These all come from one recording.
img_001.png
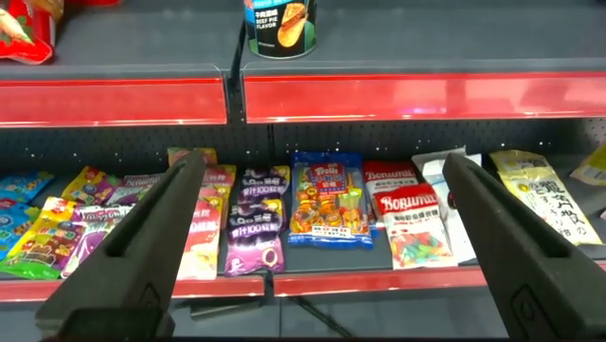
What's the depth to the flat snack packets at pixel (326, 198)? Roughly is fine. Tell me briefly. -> 63 centimeters, roughly.
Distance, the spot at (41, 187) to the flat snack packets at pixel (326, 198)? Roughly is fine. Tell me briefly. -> Best guess: 65 centimeters.
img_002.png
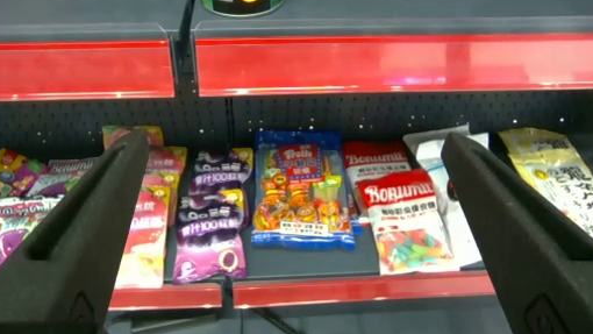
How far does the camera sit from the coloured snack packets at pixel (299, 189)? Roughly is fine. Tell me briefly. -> About 63 centimeters from the camera.
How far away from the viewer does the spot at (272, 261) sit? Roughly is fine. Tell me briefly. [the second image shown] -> About 57 centimeters.
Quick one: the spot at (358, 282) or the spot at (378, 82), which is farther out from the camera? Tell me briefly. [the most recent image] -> The spot at (358, 282), by depth.
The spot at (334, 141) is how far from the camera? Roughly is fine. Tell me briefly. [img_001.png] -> About 71 centimeters from the camera.
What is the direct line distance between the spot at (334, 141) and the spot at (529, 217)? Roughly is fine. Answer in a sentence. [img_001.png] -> My estimate is 63 centimeters.
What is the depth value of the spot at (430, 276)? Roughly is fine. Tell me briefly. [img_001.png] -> 58 centimeters or so.
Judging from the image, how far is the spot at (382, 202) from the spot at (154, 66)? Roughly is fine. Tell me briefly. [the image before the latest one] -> Approximately 48 centimeters.
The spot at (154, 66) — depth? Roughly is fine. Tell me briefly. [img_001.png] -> Somewhere near 26 centimeters.
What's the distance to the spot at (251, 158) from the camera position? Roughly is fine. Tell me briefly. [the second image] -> Looks like 67 centimeters.
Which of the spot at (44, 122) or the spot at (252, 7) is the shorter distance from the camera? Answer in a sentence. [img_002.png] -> That's the spot at (252, 7).
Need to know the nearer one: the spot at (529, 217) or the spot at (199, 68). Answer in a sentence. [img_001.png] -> The spot at (529, 217) is the nearer one.
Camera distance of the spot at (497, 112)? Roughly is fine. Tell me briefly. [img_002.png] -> Estimated at 76 centimeters.
